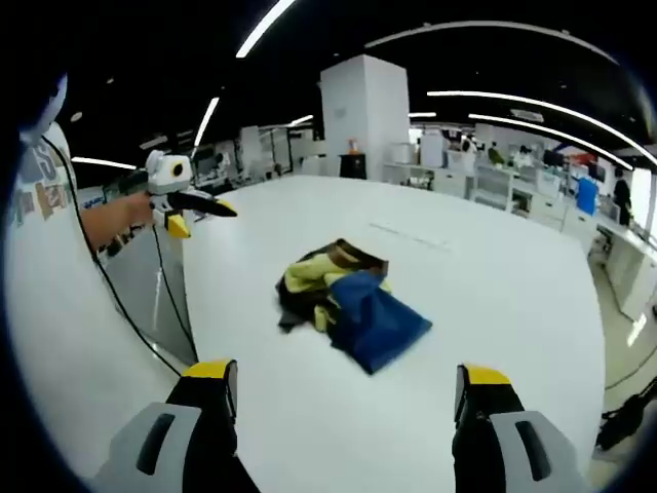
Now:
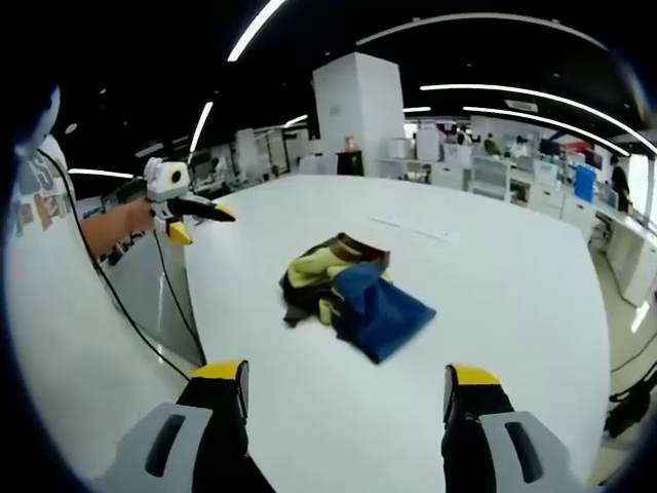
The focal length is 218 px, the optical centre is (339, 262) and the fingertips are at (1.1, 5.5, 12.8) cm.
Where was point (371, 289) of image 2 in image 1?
[368, 298]
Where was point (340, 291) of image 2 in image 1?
[336, 299]
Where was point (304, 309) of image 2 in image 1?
[299, 315]
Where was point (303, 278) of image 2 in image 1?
[299, 284]
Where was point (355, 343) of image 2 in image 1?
[349, 352]
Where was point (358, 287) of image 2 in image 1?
[355, 295]
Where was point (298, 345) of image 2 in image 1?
[292, 351]
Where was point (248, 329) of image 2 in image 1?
[243, 331]
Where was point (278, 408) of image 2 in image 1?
[270, 413]
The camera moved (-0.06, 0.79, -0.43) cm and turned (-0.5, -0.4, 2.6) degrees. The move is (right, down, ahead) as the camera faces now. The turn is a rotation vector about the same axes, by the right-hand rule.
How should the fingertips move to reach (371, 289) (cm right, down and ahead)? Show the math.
Match in image 1: (368, 298)
Lens distortion: small
With the camera's turn undone = (368, 298) rotated by (0.5, 0.4, -2.6) degrees = (371, 295)
Disparity in y = 295 - 289 = 6 px, too small to triangulate
Depth by eye ≈ 29.6 cm
Right of the camera ≈ 4.5 cm
Down from the camera ≈ 3.7 cm
From the fingertips = (right, down, depth) - fingertips = (4.5, 3.7, 29.6) - (1.1, 5.5, 12.8) = (3.4, -1.8, 16.8) cm
Between the fingers? no
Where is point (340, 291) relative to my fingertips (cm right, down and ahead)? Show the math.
Match in image 1: (336, 299)
Lens distortion: small
With the camera's turn undone = (336, 299) rotated by (0.5, 0.4, -2.6) degrees = (339, 297)
Disparity in y = 297 - 291 = 6 px, too small to triangulate
Depth by eye ≈ 29.7 cm
Right of the camera = (x - centre x) * depth / focal length = (340 - 339) * 29.7 / 218 = 0.1 cm
Down from the camera = (y - centre y) * depth / focal length = (291 - 262) * 29.7 / 218 = 4.0 cm
From the fingertips = (right, down, depth) - fingertips = (0.1, 4.0, 29.7) - (1.1, 5.5, 12.8) = (-1.0, -1.5, 16.9) cm
Between the fingers? no
